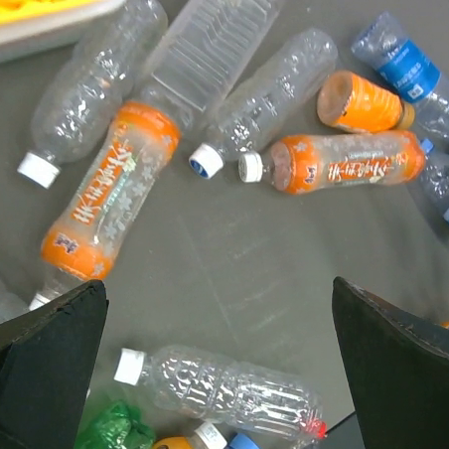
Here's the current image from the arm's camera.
Is the orange-labelled bottle at pixel (301, 164) inside a full-height crop that spans from the image's left edge to the gripper?
Answer: No.
Of the gripper's right or left sides in the wrist camera view, which one has the orange bottle at pixel (354, 104)?
Answer: Right.
